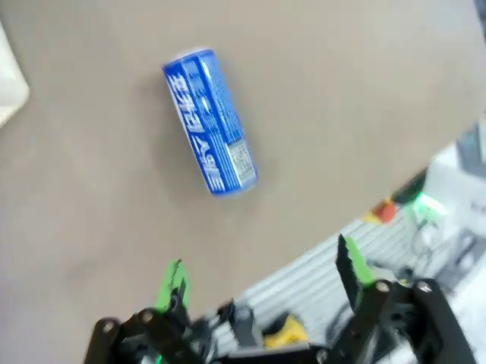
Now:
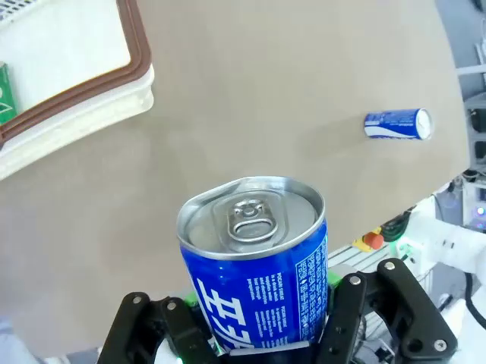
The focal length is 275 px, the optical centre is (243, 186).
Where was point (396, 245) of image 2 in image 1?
[412, 207]
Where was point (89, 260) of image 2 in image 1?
[20, 292]
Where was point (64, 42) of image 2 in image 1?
out of view
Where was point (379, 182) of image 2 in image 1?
[383, 137]
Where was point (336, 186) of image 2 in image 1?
[318, 151]
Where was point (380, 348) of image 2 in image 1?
hidden
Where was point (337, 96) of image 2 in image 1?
[301, 19]
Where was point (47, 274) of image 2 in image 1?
out of view
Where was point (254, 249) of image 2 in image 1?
moved
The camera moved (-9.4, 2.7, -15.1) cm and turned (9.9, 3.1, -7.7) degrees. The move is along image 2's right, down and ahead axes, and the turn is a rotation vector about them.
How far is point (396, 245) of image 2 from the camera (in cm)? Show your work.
Match in image 1: (412, 207)
Lens distortion: too large to triangulate
Depth ≈ 71.9 cm
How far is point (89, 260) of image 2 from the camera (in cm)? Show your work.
Match in image 1: (20, 292)
Lens distortion: too large to triangulate
Depth ≈ 37.2 cm
